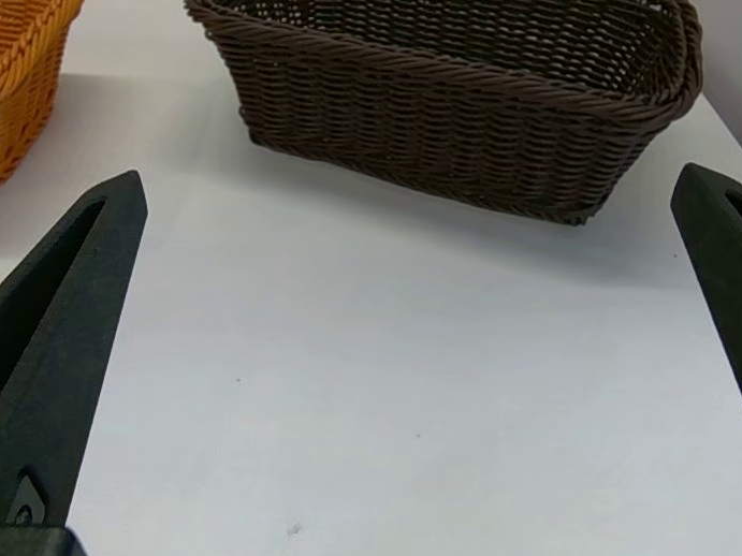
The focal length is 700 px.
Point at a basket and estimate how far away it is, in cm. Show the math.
Pixel: (474, 73)
Edges: (203, 25), (680, 115)
Apparent span = √((680 - 203)² + (115 - 25)²) = 485 px
Real span ≈ 25.4 cm
Distance from the camera = focal length · real span / apparent span = 700 · 25.4 / 485 = 36.7 cm
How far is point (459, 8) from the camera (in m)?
0.511
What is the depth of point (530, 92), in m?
0.335
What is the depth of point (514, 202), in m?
0.403
